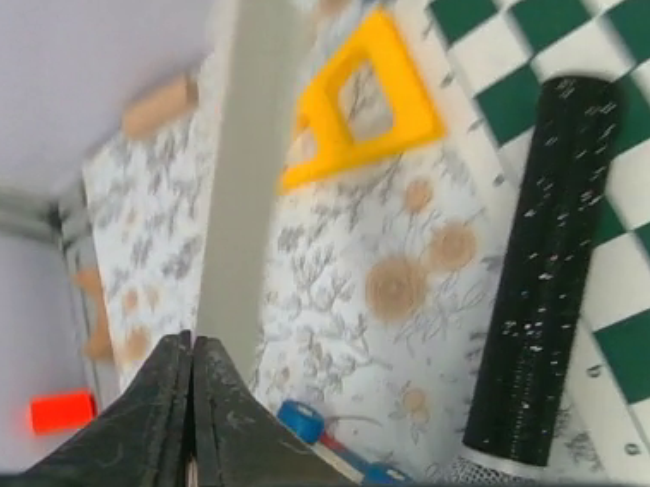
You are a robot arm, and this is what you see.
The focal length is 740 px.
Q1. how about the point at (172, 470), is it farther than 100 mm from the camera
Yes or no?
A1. No.

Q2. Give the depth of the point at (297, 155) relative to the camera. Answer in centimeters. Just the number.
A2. 50.1

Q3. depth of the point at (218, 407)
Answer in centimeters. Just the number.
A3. 9.9

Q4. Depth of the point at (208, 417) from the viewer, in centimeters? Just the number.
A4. 9.6

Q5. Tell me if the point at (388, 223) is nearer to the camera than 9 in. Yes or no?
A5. No.

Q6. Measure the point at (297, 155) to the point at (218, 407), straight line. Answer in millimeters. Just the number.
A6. 409

